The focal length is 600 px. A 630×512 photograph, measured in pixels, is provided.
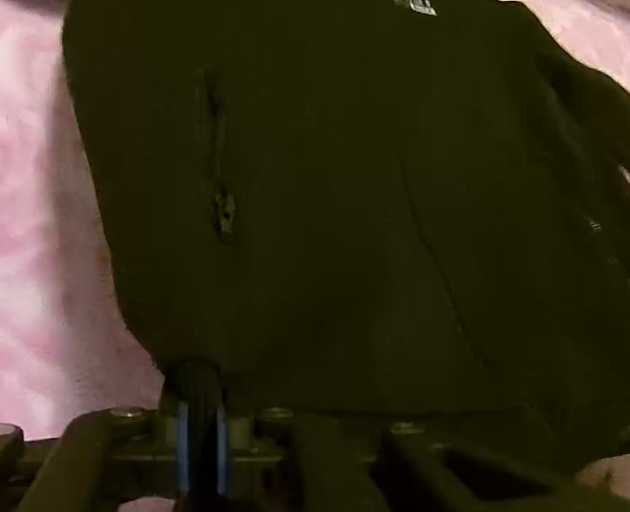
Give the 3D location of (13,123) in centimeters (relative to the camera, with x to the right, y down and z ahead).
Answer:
(-17.6, -8.0, 31.2)

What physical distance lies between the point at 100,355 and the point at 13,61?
0.21m

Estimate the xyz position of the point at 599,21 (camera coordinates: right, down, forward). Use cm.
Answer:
(50.3, -38.6, 87.6)

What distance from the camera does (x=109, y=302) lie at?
0.941 ft

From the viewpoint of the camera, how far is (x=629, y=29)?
0.94 m

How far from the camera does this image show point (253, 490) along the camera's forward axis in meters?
0.10

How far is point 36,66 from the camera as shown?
0.34m

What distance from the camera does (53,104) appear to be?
33.0 cm

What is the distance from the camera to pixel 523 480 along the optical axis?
0.08 m

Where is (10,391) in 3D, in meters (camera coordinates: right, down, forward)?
(-0.137, 0.063, 0.240)

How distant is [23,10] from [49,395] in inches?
10.83

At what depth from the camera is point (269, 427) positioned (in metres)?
0.11

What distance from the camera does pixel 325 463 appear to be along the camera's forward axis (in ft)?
0.29

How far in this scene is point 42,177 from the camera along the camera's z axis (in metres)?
0.30
